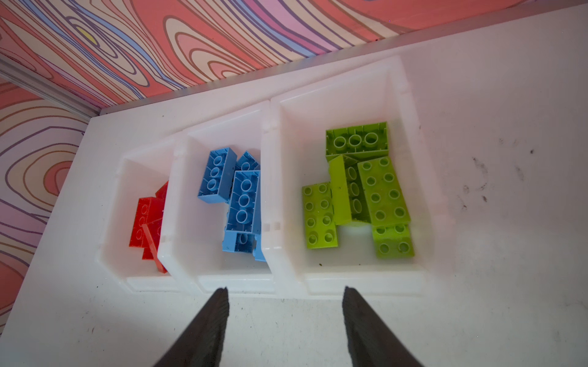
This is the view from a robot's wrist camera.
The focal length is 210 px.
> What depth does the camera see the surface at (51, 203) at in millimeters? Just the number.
541
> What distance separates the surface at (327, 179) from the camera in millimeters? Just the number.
241
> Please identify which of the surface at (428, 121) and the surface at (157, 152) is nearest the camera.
surface at (428, 121)
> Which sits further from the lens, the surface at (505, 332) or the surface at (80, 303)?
surface at (80, 303)
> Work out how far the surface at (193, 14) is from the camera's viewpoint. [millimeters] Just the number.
314
